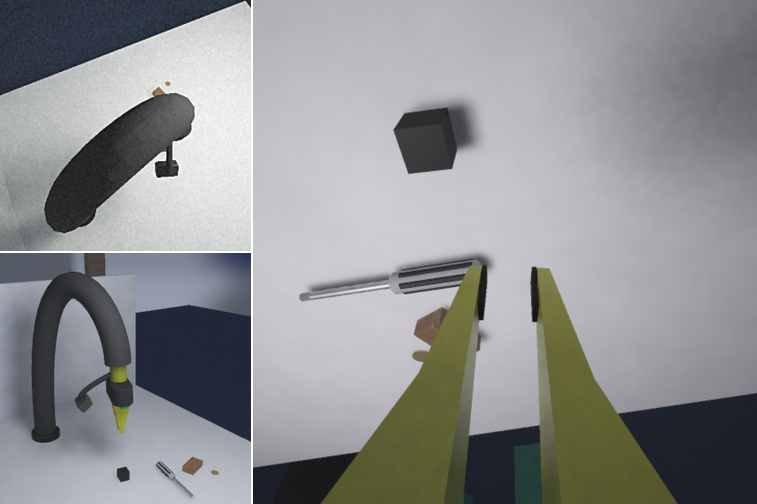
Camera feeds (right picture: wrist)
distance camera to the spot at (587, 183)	8.9 in.
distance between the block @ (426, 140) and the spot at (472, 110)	1.4 in.
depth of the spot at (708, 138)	8.1 in.
